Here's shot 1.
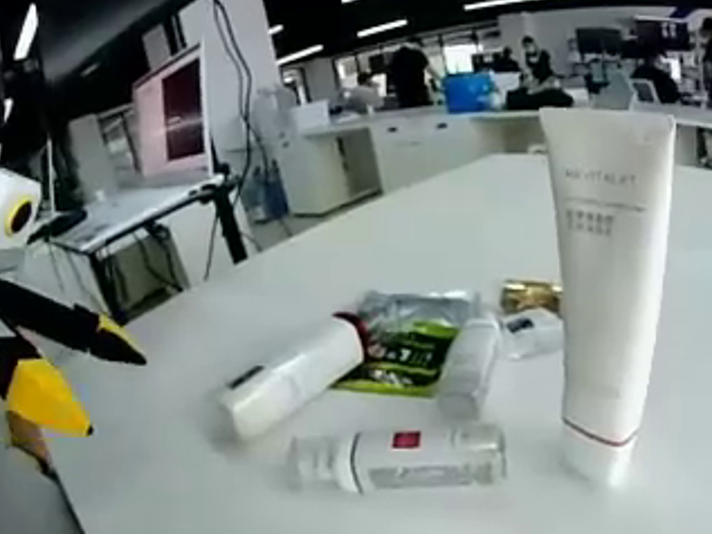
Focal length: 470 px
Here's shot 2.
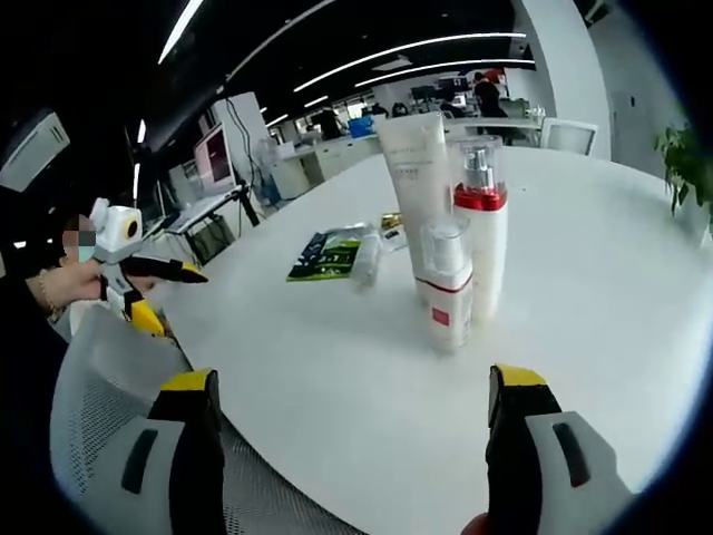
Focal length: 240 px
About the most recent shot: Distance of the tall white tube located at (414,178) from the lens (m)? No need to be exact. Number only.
0.17
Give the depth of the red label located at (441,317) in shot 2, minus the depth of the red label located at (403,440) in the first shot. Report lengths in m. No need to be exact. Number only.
-0.08
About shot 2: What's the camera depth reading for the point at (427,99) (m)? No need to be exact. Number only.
3.88
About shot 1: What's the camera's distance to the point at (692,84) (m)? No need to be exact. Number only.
3.43
